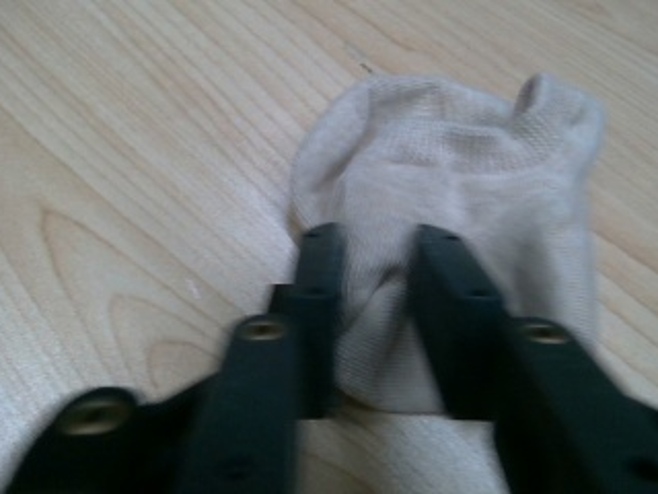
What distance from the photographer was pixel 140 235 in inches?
4.50

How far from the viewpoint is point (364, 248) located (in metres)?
0.097

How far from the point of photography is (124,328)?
0.337ft

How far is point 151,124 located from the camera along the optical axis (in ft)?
0.433

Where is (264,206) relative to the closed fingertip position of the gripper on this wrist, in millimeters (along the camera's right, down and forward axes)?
(-29, -17, 11)

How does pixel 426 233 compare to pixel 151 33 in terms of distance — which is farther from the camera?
pixel 151 33

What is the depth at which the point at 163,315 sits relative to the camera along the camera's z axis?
105 mm

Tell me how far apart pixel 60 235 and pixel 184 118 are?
0.158 ft

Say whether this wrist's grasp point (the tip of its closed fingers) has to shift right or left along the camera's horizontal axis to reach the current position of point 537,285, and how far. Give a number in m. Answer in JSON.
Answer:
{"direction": "right", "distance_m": 0.035}

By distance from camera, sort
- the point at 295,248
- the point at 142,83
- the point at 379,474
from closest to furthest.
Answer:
the point at 379,474 < the point at 295,248 < the point at 142,83

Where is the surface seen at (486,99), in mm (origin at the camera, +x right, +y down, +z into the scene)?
(46, -43, 128)

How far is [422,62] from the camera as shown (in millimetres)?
160

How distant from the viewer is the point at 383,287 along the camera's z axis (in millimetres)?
95

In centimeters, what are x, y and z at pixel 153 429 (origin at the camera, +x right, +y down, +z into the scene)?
(-2.4, 2.5, 6.1)

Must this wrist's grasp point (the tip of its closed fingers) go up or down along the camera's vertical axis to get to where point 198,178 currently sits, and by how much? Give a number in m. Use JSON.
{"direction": "up", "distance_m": 0.026}

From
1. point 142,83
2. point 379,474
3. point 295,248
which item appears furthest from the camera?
point 142,83

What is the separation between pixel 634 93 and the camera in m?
0.168

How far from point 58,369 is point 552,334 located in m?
0.097

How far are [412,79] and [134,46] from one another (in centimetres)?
9.1

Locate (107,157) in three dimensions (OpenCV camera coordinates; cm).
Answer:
(-6.1, -2.5, 12.5)

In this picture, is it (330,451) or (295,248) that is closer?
(330,451)

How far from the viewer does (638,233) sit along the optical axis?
13.5 centimetres

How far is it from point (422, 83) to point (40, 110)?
11.0cm

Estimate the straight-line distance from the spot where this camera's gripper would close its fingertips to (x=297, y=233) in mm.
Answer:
22

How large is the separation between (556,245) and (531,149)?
28mm

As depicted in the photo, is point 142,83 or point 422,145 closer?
point 422,145

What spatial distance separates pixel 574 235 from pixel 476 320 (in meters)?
0.049
